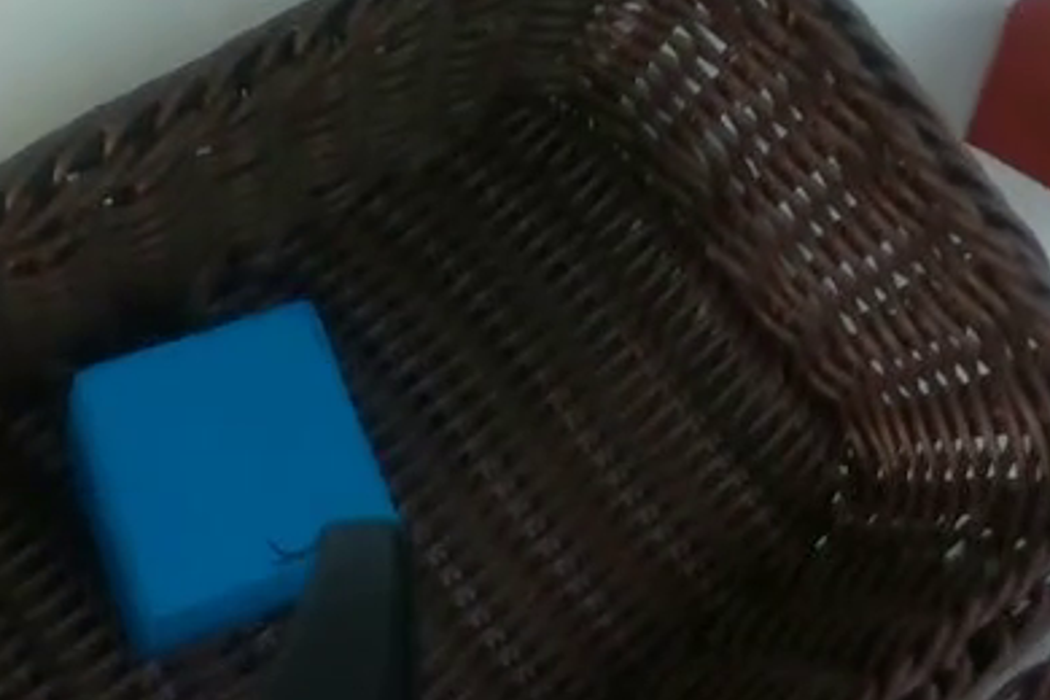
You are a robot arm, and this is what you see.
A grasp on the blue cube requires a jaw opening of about 54 mm.
